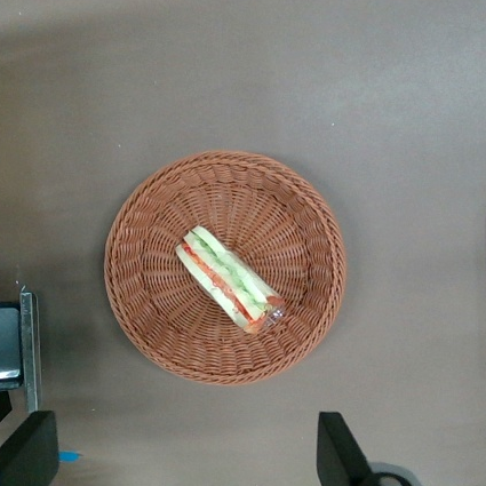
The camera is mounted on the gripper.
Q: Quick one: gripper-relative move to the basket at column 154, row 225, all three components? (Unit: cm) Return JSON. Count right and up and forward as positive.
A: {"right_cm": -7.4, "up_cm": 4.9, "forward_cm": 42.0}
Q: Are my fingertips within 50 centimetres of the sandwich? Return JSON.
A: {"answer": true}
